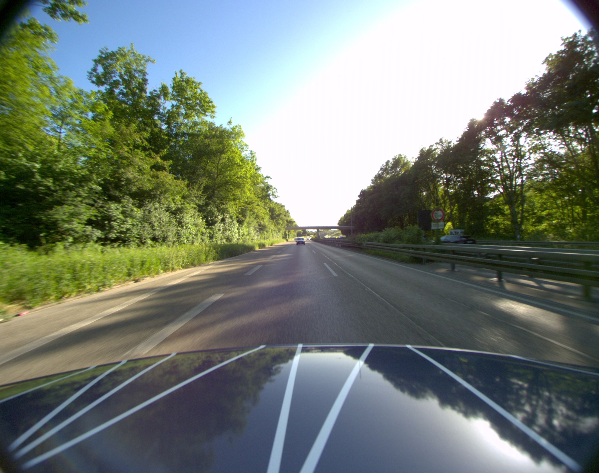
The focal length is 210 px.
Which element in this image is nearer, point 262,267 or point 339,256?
point 262,267

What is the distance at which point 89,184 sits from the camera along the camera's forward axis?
10.2m

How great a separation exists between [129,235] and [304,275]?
1050 cm

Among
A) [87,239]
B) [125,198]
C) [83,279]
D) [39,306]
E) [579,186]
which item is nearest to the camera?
[39,306]

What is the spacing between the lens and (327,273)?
31.5ft

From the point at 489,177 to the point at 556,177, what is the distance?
344 inches

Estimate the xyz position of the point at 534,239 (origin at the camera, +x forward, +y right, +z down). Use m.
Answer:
(22.46, 24.97, 0.05)

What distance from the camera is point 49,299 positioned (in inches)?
205

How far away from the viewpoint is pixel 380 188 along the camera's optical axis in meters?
49.2

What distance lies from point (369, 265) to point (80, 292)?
11647 millimetres

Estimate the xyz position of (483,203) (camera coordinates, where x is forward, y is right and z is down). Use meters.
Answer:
(31.40, 27.23, -5.27)

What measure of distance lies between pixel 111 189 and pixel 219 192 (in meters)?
12.0

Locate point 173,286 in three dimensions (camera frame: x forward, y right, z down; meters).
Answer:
(7.52, -4.55, 1.72)

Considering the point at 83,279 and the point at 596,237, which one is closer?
the point at 83,279

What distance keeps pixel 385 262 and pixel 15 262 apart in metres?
15.0

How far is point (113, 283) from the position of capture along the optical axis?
7.13 metres

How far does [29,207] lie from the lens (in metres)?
9.19

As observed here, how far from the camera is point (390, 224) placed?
55.8m

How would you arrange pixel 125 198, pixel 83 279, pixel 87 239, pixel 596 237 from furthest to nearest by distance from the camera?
pixel 596 237, pixel 125 198, pixel 87 239, pixel 83 279

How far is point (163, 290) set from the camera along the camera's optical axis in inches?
277

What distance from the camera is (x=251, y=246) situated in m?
24.2

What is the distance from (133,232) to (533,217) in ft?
141

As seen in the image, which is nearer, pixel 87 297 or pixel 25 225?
pixel 87 297
